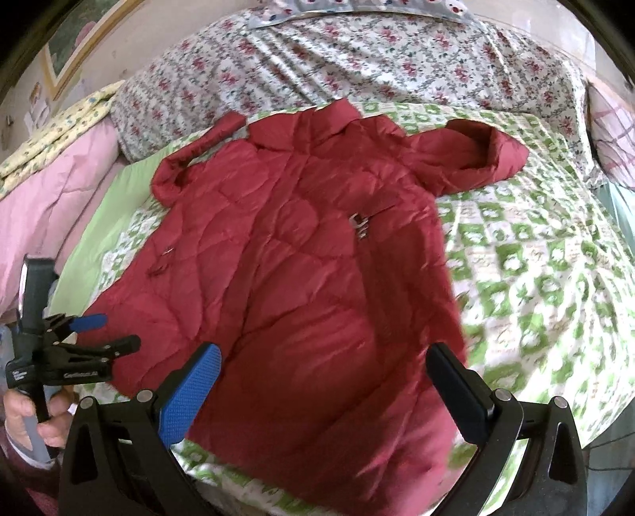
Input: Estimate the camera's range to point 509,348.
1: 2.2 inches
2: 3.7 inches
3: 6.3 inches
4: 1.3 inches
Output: 3
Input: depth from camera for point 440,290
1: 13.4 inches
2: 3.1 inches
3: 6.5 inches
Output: 3
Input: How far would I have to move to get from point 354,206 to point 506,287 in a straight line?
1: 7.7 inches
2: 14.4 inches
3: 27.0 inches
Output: 1
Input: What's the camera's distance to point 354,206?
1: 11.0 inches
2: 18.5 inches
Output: 1
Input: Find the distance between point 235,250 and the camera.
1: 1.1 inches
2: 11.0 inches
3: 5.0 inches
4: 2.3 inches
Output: 2
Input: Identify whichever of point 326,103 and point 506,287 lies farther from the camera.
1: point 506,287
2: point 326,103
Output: 2
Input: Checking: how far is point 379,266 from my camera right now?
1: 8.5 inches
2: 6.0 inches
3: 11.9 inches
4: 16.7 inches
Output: 1
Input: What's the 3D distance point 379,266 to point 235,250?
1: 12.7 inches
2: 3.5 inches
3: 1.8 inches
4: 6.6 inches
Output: 4
